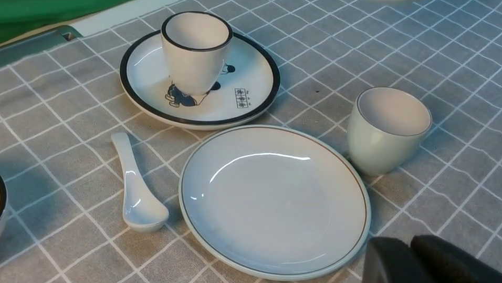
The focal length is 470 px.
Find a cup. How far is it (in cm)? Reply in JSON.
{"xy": [196, 33], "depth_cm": 53.1}
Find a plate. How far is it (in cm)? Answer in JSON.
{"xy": [273, 193], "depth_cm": 46.8}
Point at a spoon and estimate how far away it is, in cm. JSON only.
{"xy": [145, 210], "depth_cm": 43.5}
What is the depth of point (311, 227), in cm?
44.4
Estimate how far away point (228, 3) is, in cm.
71.4
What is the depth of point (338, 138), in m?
0.539
